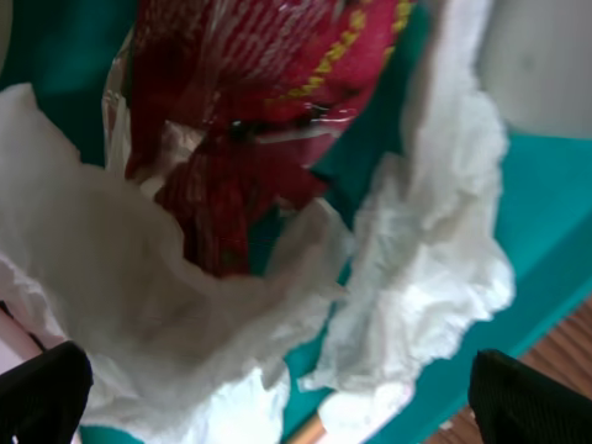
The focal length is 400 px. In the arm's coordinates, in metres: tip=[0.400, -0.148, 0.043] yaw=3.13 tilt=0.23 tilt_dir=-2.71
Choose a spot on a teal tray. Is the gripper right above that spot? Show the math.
Teal tray: at (588, 197)
Going straight down, the gripper lands at: (248, 269)
Offset right in the image ≈ 0.132 m
Offset up in the image ≈ 0.022 m
Image right, in the arm's axes = (cos(yaw), sin(yaw)) = (cos(3.13), sin(3.13)) = (-1.000, 0.012)
Image up, in the arm's axes = (-sin(yaw), cos(yaw)) = (-0.012, -1.000)
Move = offset right × image right + offset up × image up = 0.132 × (-1.000, 0.012) + 0.022 × (-0.012, -1.000) = (-0.132, -0.020) m
New position = tip + move = (0.400, -0.148) + (-0.132, -0.020) = (0.268, -0.168) m
Distance to move = √((-0.132)² + (-0.020)²) = 0.134 m
Lined up (within 0.02 m)? 0.134 ≥ 0.02, so no
